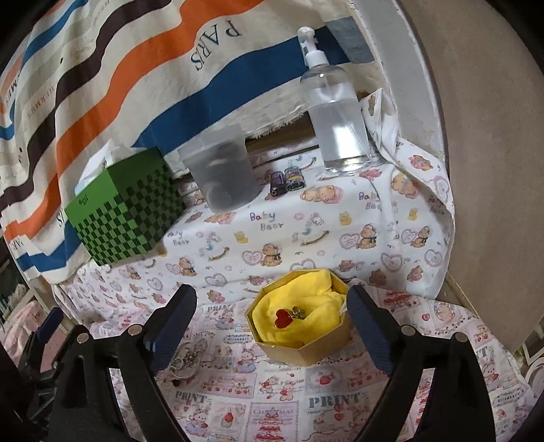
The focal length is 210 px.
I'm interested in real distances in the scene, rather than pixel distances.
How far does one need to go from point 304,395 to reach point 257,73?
1.260ft

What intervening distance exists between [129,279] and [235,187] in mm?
292

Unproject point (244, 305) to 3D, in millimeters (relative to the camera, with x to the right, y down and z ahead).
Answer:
(-44, 119, 309)

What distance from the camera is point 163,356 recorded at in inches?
2.55

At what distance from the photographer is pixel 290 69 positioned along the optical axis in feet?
0.759

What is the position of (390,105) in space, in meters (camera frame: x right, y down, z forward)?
(0.151, -0.159, 0.200)

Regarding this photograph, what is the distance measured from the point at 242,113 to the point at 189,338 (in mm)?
351

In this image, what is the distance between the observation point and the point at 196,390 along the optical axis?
0.628ft

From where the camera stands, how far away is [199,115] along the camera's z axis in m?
0.286

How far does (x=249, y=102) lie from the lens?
0.820ft

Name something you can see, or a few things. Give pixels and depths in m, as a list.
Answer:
- red heart (283, 319): 0.241 m
- box (306, 349): 0.176 m

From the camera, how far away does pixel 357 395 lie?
5.60 inches

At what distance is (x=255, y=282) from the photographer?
307mm

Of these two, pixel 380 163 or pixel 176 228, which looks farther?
pixel 176 228

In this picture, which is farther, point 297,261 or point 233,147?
point 297,261

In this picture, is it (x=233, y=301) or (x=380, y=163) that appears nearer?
(x=380, y=163)

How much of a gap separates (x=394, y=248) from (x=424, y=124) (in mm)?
182

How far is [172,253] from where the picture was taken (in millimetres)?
288
